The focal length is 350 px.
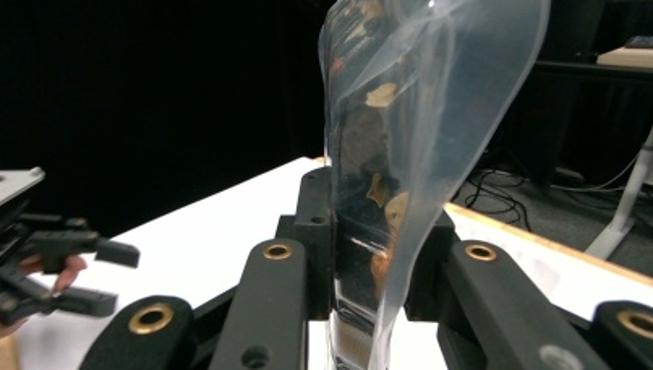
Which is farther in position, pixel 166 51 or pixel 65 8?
pixel 166 51

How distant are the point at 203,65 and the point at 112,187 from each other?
490mm

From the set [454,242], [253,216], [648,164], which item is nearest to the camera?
[454,242]

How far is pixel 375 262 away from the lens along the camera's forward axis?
0.276 ft

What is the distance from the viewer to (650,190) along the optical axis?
1585mm

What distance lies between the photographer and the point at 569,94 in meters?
1.312

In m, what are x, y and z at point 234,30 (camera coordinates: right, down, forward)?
(-0.325, -0.545, 1.237)

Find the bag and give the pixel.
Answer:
(407,112)

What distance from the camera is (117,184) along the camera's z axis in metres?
1.096

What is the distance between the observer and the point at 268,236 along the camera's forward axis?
50.0cm

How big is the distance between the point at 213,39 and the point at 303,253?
4.224 feet

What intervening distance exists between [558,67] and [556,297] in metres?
0.789

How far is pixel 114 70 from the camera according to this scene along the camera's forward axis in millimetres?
1015

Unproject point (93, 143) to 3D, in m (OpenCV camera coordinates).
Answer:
(-0.681, -0.121, 1.025)

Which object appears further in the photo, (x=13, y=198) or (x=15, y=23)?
(x=15, y=23)

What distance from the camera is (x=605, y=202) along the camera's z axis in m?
1.639

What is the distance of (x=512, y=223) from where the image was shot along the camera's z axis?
1556mm

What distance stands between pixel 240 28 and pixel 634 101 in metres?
1.672
